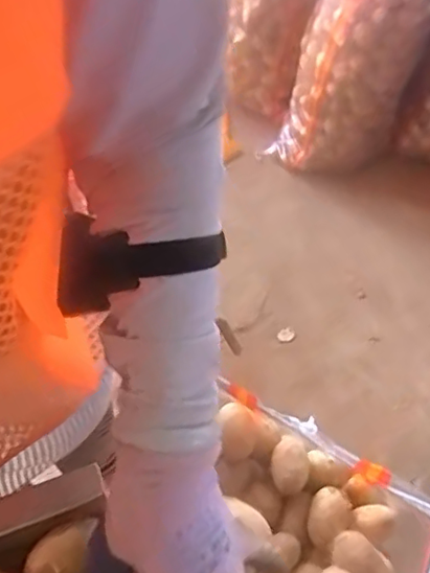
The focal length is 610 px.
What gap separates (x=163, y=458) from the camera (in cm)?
38.5

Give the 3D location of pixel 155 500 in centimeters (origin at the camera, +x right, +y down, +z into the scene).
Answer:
(-3.5, 12.9, 38.5)

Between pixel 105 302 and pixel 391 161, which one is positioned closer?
pixel 105 302

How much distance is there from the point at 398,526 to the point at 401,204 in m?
1.007

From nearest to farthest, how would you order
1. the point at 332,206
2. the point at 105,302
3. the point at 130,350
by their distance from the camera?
the point at 130,350
the point at 105,302
the point at 332,206

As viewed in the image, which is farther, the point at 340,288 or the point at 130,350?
the point at 340,288

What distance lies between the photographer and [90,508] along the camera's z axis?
44.8 cm

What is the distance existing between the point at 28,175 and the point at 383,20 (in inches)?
44.78

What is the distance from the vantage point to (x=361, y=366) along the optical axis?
1.334 meters

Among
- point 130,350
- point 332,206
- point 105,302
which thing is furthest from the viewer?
point 332,206

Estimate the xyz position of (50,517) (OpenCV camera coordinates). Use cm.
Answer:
(-11.3, 15.9, 44.7)

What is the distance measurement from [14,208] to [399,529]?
581 mm

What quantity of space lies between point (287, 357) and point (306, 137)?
0.556 metres

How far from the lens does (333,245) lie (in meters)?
1.471

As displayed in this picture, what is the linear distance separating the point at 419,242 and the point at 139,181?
1.263 meters

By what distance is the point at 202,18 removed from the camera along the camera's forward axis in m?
0.290

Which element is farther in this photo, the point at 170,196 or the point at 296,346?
the point at 296,346

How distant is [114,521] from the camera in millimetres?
393

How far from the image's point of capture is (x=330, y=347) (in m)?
1.353

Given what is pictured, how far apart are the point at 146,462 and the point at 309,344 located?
39.39 inches

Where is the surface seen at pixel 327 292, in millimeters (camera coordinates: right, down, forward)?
(264, 13, 1415)

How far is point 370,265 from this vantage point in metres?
1.464

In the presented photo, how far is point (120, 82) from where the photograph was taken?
308 millimetres
